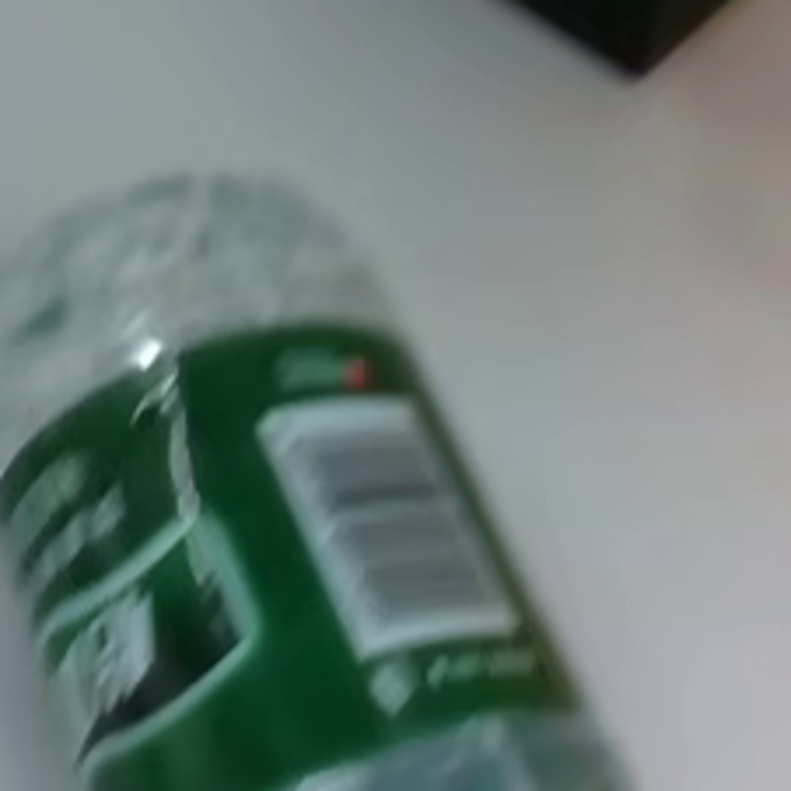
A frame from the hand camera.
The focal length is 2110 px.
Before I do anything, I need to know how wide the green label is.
The green label measures 0.054 m across.
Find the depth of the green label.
The green label appears at a camera distance of 0.233 m.
